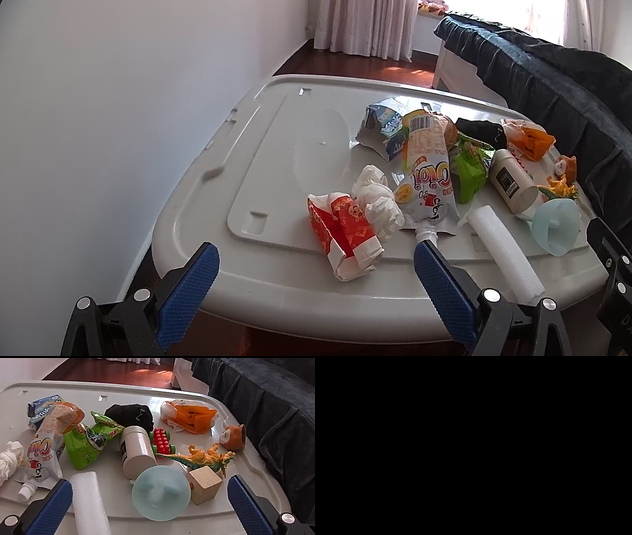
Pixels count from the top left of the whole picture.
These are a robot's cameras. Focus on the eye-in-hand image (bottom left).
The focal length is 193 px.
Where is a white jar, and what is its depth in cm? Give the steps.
Location: (137, 451)
Endpoints: (122, 456), (151, 446)
Size in the image = √((151 - 122)² + (456 - 446)²) = 31 px
Real size ≈ 4.2 cm
Distance from the camera = focal length · real size / size in the image = 193 · 4.2 / 31 = 26.1 cm
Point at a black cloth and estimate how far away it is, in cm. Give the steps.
Location: (131, 414)
Endpoints: (108, 408), (153, 421)
Size in the image = √((153 - 108)² + (421 - 408)²) = 47 px
Real size ≈ 9.1 cm
Distance from the camera = focal length · real size / size in the image = 193 · 9.1 / 47 = 37.4 cm
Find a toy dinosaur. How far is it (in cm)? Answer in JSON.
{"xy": [203, 457], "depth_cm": 27.3}
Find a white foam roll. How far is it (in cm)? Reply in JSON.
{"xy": [92, 516], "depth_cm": 18.3}
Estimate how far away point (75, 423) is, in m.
0.29
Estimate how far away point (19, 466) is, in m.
0.23
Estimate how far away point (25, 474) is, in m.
0.22
